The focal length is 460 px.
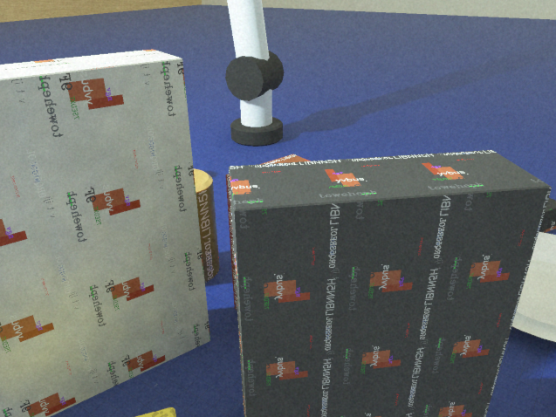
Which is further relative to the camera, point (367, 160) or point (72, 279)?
point (72, 279)

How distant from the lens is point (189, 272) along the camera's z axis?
40.6cm

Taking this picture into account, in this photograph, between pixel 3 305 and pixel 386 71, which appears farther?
pixel 386 71

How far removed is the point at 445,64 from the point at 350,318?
1.689 m

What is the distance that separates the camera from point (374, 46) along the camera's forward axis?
2.143 m

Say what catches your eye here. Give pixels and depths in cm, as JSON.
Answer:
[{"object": "box", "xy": [380, 282], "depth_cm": 26.8}]

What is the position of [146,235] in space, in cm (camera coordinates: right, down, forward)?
(-10.4, 2.1, 36.7)

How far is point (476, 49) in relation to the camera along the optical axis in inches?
80.66

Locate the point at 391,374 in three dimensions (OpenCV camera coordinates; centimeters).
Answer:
(7.5, 10.9, 30.5)

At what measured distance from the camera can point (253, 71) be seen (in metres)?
0.883

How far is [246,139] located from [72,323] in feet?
2.086

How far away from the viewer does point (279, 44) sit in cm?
221.8

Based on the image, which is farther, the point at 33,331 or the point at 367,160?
the point at 33,331

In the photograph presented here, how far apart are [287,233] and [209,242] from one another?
285 mm

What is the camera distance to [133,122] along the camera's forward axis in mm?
328

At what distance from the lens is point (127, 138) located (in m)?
0.329

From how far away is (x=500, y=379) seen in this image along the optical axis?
0.408m

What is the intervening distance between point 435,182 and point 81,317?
0.279m
